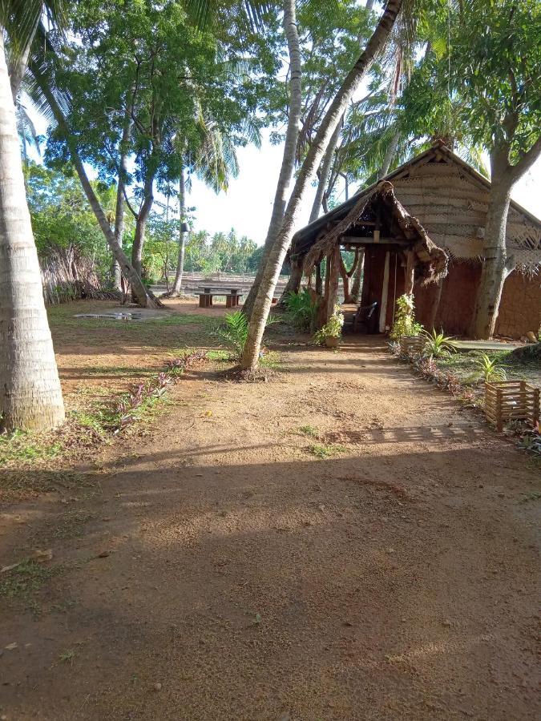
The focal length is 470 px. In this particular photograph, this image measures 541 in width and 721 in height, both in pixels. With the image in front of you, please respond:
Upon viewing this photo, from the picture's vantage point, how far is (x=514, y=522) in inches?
137

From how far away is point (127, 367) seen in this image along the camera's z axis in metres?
7.63

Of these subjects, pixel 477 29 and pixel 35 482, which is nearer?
pixel 35 482

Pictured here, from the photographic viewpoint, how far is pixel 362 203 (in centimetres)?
973

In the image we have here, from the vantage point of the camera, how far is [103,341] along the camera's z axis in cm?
998

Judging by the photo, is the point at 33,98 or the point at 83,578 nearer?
the point at 83,578

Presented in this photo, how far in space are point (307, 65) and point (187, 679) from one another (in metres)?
20.7

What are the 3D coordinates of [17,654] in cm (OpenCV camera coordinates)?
(-117, 135, 216)

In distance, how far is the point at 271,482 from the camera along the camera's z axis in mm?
3980

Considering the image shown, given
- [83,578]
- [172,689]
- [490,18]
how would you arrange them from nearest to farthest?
1. [172,689]
2. [83,578]
3. [490,18]

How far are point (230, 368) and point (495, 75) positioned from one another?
8.60 m

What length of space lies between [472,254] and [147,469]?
1127 centimetres

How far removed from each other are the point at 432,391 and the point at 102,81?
13.6 m

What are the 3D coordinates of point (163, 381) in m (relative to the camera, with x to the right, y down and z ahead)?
(-1.48, 0.29, 6.46)

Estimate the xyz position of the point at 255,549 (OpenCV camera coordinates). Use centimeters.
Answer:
(-10, 123, 305)

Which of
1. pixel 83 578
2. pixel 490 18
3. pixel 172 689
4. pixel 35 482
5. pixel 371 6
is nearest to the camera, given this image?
pixel 172 689

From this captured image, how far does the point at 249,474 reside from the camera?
411 cm

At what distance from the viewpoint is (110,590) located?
2611 mm

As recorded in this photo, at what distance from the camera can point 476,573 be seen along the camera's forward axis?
9.47 ft

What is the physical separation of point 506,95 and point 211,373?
358 inches

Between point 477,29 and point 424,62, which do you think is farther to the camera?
point 424,62

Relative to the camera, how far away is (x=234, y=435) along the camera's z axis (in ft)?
16.3

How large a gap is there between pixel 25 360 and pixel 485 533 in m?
4.11
